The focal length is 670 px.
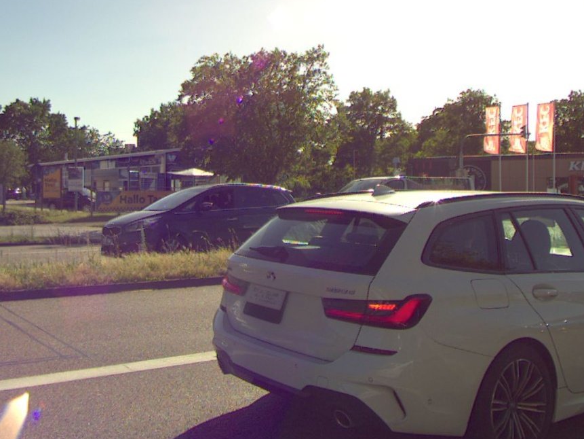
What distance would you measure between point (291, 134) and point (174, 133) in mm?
5742

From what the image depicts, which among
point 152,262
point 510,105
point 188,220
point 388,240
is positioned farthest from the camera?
point 510,105

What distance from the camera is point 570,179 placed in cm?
7940

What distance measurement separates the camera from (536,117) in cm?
6024

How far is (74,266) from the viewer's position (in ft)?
30.2

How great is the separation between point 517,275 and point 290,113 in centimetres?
3009

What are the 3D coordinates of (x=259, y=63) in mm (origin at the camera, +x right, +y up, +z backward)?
(-1575, 7172, -31918)

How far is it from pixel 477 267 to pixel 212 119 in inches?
1087

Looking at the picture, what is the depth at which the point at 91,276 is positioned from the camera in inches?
357

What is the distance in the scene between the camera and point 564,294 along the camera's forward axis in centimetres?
427

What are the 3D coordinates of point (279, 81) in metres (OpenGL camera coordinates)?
(-0.61, 6.31, -31.82)

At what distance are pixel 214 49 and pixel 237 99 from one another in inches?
112

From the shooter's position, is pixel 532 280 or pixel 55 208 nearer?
pixel 532 280

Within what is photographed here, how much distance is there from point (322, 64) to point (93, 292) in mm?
27059

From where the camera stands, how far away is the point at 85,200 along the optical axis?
119 ft

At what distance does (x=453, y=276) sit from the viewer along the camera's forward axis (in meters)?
3.77

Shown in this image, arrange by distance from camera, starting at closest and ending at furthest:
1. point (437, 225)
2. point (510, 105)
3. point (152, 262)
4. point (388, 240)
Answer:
point (388, 240)
point (437, 225)
point (152, 262)
point (510, 105)

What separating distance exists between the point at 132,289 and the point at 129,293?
1.21 ft

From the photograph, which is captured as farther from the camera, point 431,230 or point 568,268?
point 568,268

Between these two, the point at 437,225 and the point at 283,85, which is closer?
the point at 437,225

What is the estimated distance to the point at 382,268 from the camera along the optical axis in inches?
140

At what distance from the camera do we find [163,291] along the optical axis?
28.7 ft

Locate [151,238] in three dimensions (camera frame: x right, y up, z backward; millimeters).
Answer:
(-2664, -354, -12458)
